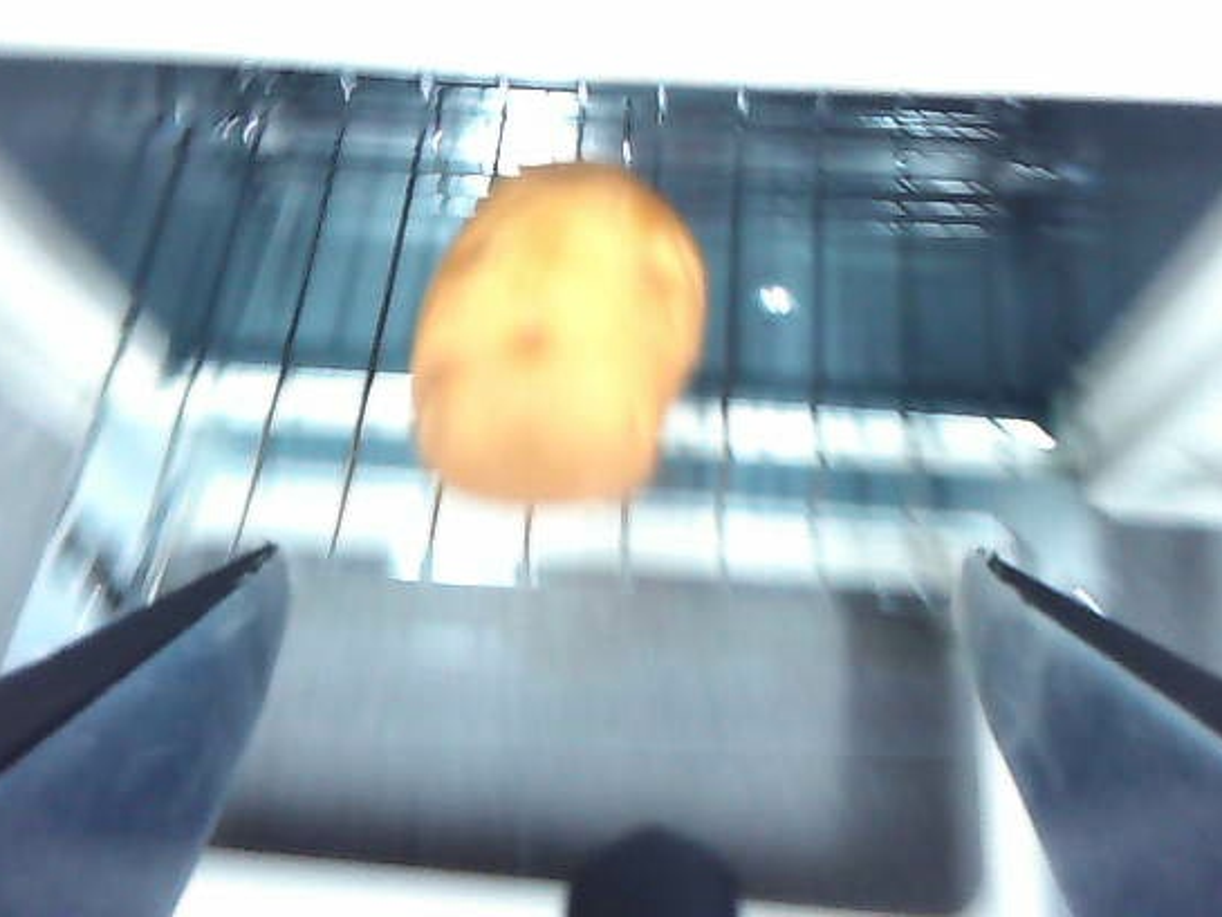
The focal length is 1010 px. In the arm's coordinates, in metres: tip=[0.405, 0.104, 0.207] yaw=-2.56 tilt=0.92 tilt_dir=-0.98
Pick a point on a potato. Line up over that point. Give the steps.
Potato: at (557, 332)
Spot straight below the gripper: (636, 827)
Gap right in the picture: about -0.018 m
Gap up in the picture: about 0.075 m
Picture right, in the arm's axes = (cos(yaw), sin(yaw)) = (cos(-2.56), sin(-2.56)) = (-0.836, -0.549)
Picture up, in the arm's axes = (-sin(yaw), cos(yaw)) = (0.549, -0.836)
Move = gap right * picture right + gap up * picture up = -0.018 * (-0.836, -0.549) + 0.075 * (0.549, -0.836) = (0.056, -0.053) m
New position = tip + move = (0.405, 0.104) + (0.056, -0.053) = (0.461, 0.051) m
Distance to move = sqrt(0.056^2 + (-0.053)^2) = 0.077 m
Already lined up (within 0.02 m)? 0.077 >= 0.02, so no
